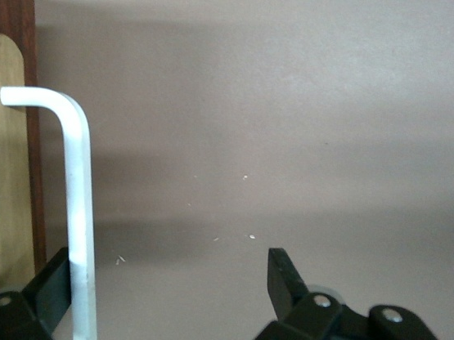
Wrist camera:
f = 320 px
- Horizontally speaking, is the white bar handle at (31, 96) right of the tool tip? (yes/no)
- No
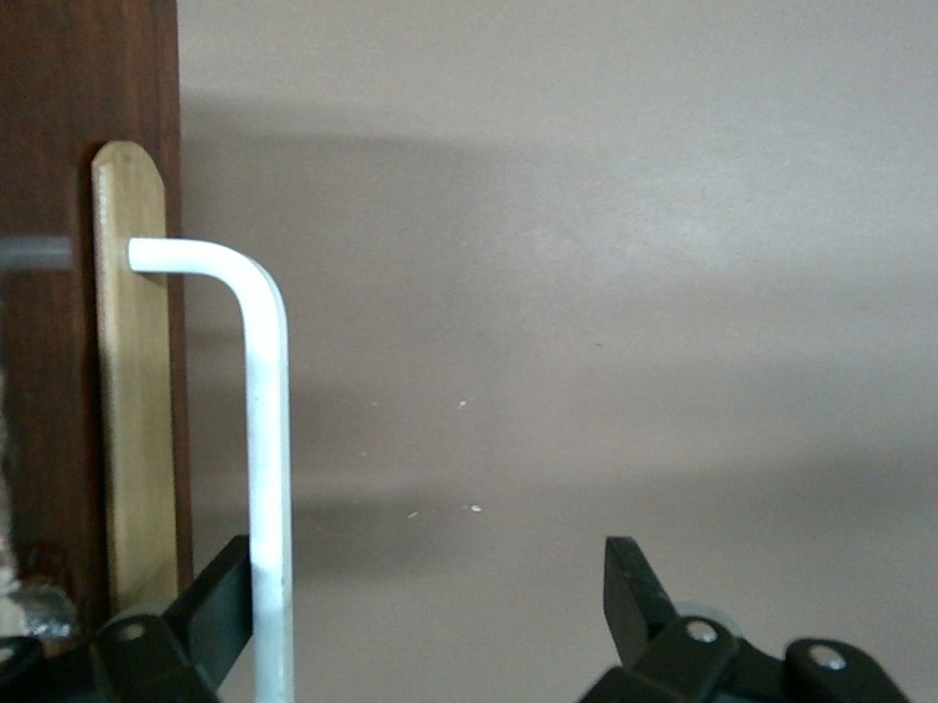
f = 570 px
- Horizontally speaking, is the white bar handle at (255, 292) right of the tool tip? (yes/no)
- No
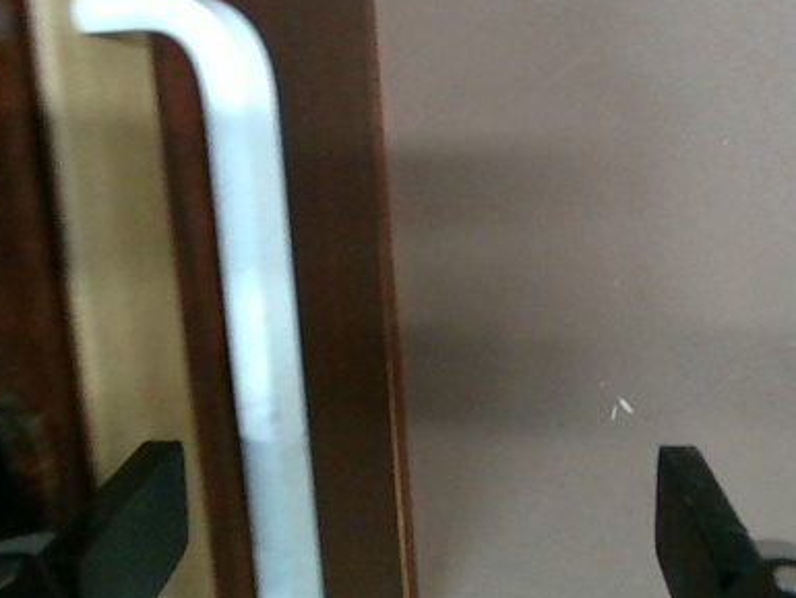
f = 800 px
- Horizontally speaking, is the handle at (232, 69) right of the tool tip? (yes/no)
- No
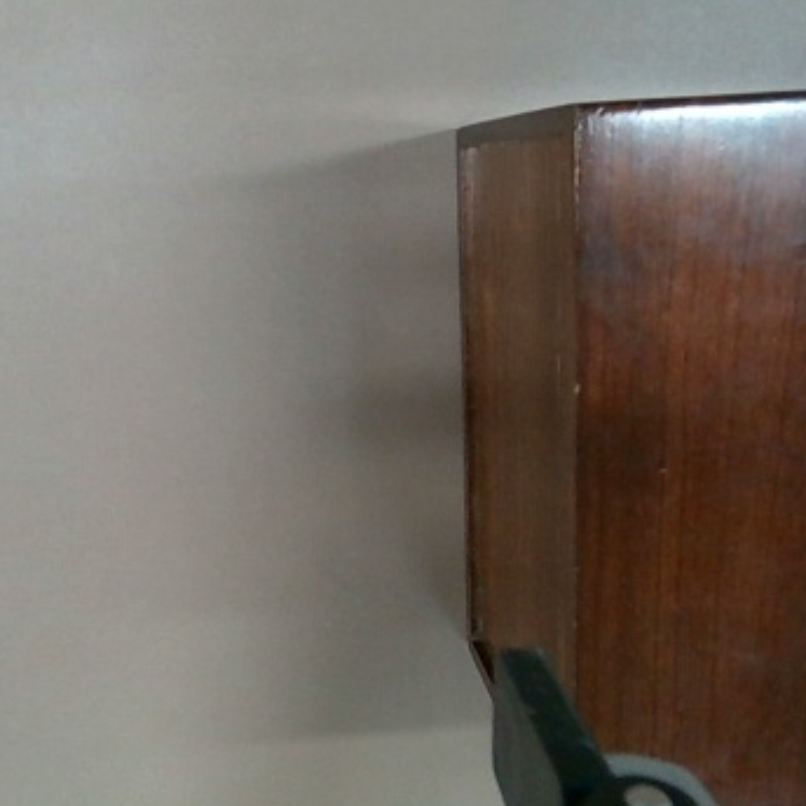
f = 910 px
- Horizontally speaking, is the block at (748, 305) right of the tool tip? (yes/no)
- Yes
